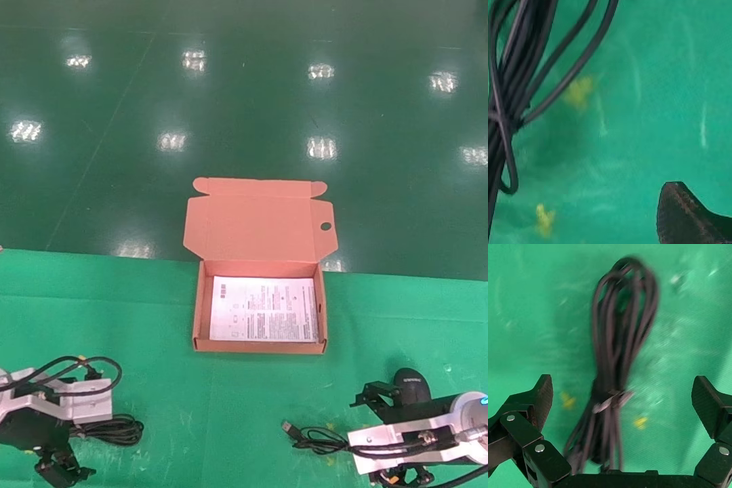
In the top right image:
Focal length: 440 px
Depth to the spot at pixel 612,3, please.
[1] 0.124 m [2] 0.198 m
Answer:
2
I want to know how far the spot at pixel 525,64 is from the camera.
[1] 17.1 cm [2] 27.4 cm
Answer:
1
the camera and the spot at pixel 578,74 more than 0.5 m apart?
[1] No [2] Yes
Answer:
1
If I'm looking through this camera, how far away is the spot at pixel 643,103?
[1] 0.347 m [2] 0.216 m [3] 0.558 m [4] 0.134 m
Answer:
2
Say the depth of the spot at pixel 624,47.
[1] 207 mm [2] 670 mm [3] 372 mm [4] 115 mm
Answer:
1
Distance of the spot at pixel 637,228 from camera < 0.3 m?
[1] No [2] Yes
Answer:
2
